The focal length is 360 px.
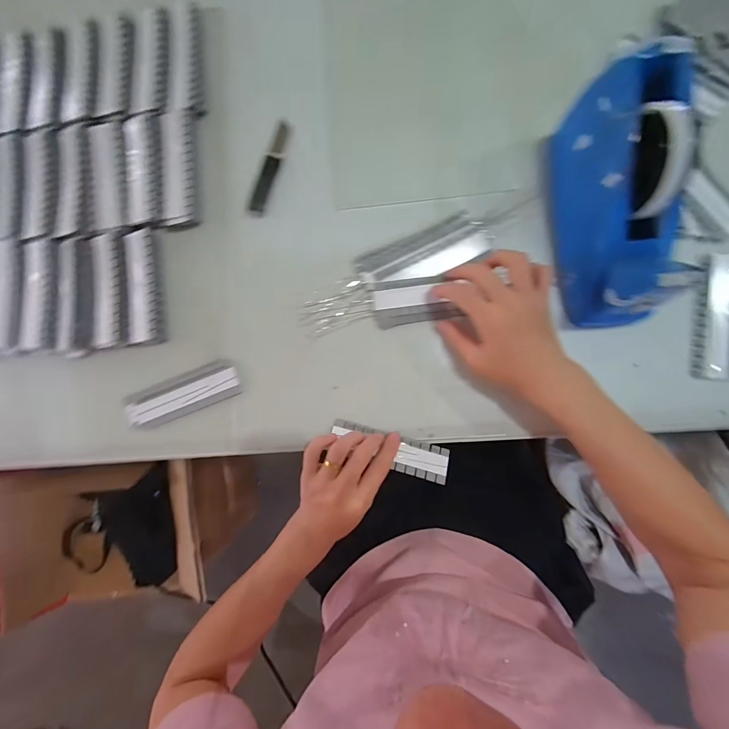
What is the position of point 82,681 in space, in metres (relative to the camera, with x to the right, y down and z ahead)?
(-1.012, 1.137, 1.214)

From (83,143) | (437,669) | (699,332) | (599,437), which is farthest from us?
(83,143)

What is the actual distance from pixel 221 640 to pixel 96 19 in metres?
0.72

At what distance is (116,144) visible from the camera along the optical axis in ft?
1.41

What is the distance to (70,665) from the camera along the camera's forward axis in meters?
1.20

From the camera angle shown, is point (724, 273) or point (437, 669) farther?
point (724, 273)

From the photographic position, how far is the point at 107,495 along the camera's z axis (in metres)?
0.69

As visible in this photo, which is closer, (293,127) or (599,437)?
(599,437)

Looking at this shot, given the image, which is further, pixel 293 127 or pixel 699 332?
pixel 293 127

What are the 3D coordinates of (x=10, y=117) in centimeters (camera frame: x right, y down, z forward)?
(-44.1, -30.5, 45.0)

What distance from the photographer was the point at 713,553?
0.30 meters

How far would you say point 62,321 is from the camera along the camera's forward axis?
0.41m

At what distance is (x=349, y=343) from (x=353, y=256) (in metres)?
0.10

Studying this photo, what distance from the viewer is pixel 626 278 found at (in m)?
0.33

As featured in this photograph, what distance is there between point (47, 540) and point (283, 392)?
0.68m

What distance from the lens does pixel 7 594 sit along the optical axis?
0.61 metres

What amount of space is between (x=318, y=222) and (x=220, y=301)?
145mm

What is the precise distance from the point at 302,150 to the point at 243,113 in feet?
0.31

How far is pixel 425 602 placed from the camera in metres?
0.33

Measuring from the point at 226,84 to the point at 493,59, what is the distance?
310mm

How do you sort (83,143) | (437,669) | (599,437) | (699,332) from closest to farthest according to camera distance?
(437,669)
(599,437)
(699,332)
(83,143)

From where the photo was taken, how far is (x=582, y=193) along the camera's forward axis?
0.36 meters

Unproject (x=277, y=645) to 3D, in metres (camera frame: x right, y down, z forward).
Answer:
(-0.276, 0.890, 1.098)
